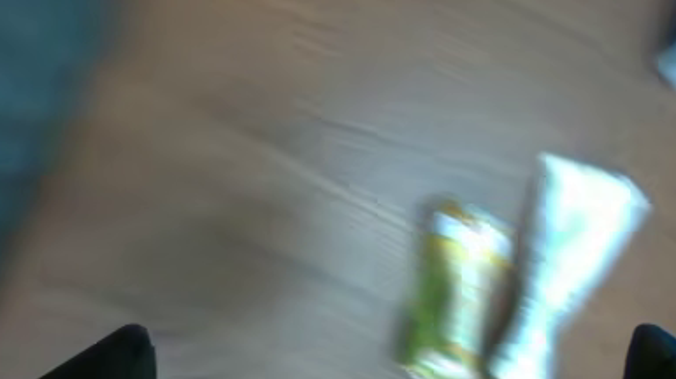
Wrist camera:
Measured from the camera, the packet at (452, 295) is 16.9 inches away.
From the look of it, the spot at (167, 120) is 18.0 inches from the camera.
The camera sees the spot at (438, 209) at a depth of 18.7 inches.
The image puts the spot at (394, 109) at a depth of 18.7 inches.
